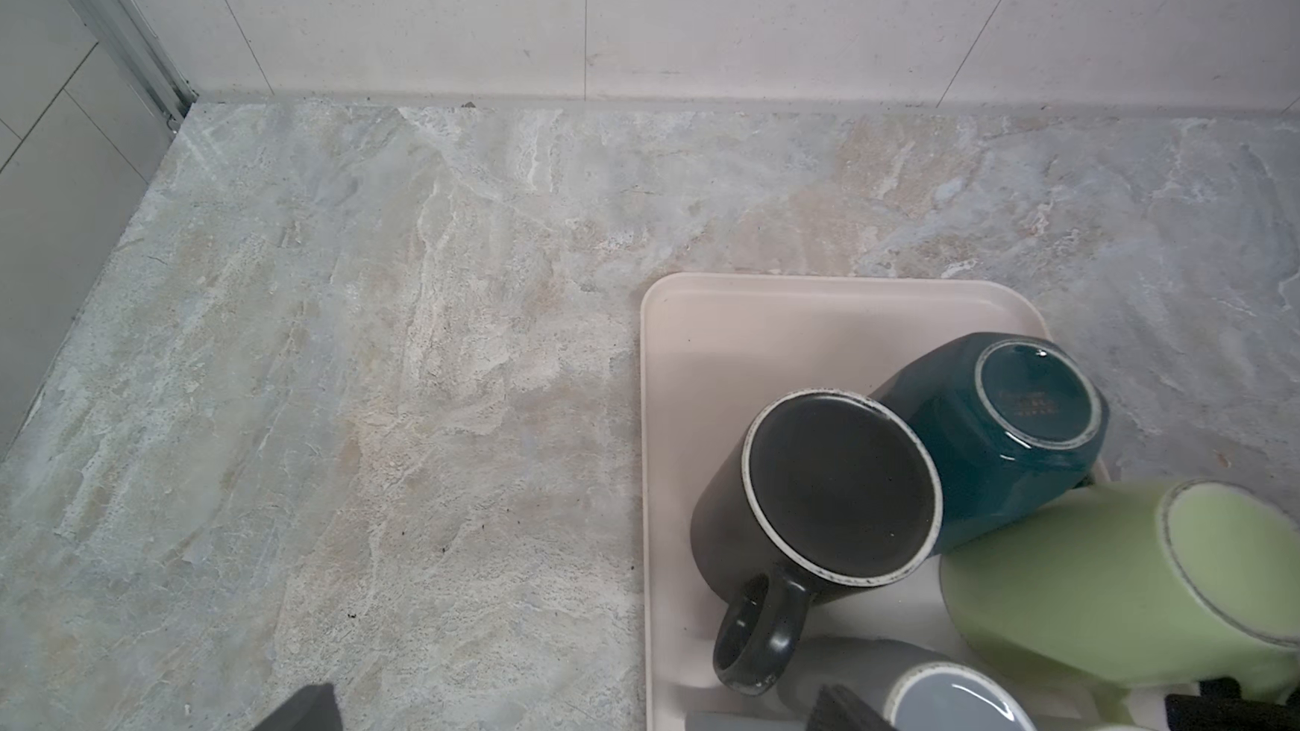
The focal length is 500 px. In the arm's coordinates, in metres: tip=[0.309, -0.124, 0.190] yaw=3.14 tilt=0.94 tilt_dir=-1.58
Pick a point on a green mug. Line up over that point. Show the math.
Green mug: at (1090, 591)
Where the gripper would land: (574, 692)
Error right in the picture: about 0.207 m
Error up in the picture: about 0.033 m
Picture right, in the arm's axes = (cos(yaw), sin(yaw)) = (cos(3.14), sin(3.14)) = (-1.000, 0.002)
Picture up, in the arm's axes = (-sin(yaw), cos(yaw)) = (-0.002, -1.000)
Move = error right * picture right + error up * picture up = 0.207 * (-1.000, 0.002) + 0.033 * (-0.002, -1.000) = (-0.207, -0.033) m
Goal = tip + move = (0.309, -0.124) + (-0.207, -0.033) = (0.102, -0.157) m
Distance to move = sqrt((-0.207)^2 + (-0.033)^2) = 0.210 m
Lined up already (within 0.02 m)? 0.210 >= 0.02, so no
